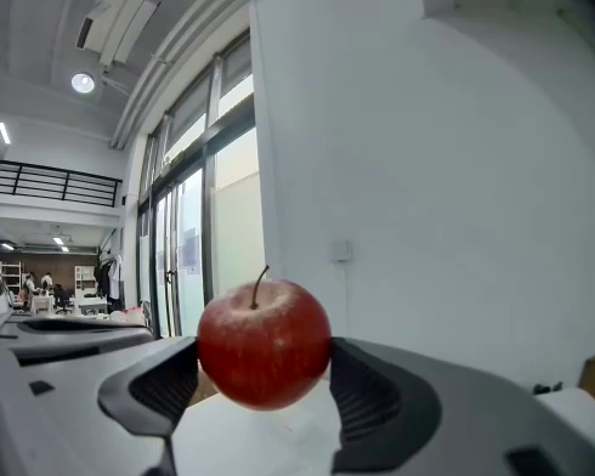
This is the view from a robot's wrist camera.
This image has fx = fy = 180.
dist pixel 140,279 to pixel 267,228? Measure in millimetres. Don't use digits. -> three thousand three hundred forty-three millimetres
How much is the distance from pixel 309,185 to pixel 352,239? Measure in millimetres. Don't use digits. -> three hundred four millimetres
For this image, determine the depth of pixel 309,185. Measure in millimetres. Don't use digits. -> eight hundred millimetres
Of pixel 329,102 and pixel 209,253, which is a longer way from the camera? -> pixel 209,253
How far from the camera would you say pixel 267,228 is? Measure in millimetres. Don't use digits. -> eight hundred seventy-two millimetres
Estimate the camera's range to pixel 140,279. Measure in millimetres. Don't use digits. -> two thousand five hundred ninety-two millimetres
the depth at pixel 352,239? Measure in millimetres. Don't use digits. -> six hundred ninety-one millimetres
